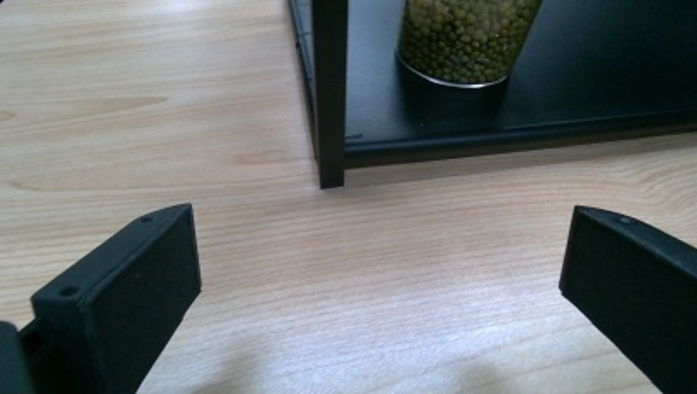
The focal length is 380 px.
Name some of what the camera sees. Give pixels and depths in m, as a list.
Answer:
- rack leg [329,82]: 0.117 m

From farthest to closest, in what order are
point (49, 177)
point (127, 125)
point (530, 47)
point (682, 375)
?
point (530, 47) → point (127, 125) → point (49, 177) → point (682, 375)

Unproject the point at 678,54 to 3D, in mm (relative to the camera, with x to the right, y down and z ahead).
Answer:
(188, -81, 213)

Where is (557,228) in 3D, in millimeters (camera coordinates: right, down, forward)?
(80, 12, 144)

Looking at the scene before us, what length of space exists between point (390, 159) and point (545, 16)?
0.552ft

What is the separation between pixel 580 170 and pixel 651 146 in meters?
0.044

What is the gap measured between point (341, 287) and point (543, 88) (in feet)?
0.477

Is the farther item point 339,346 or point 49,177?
point 49,177

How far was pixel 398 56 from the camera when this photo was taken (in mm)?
200

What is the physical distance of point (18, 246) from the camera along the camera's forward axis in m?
0.134

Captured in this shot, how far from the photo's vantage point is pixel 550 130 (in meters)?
0.161

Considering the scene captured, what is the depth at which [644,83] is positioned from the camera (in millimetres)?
193

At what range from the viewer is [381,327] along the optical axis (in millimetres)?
118

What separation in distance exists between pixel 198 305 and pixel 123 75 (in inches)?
6.07

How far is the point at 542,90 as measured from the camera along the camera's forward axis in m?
0.187

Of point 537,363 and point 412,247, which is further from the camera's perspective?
point 412,247

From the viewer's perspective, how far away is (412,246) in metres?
0.138

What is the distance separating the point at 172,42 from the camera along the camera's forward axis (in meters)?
0.232
